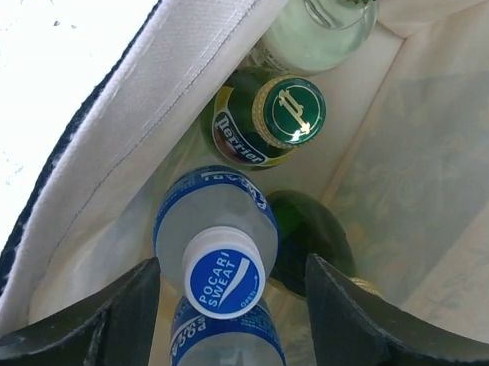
Would panning the wrist camera slightly left bring the Chang bottle at column 326, row 21 nearer the image centre? Format: JSON
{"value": "no"}
A scan reads the image's pixels row by row starting from the bottom. Which does it reach first, the Chang bottle at column 326, row 21 or the green bottle at column 266, row 112? Format: JSON
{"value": "the green bottle"}
